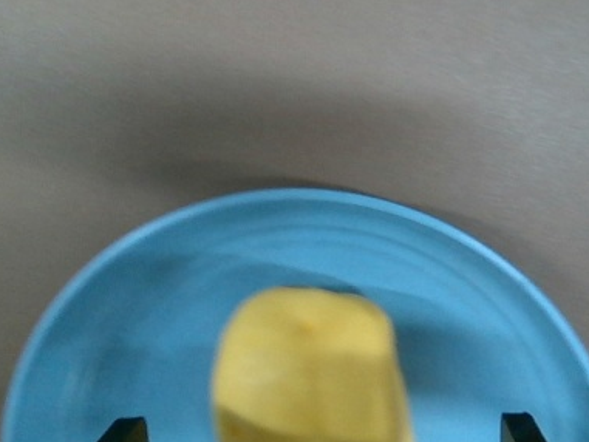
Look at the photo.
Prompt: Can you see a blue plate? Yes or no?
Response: Yes

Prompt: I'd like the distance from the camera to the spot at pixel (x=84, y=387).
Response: Around 210 millimeters

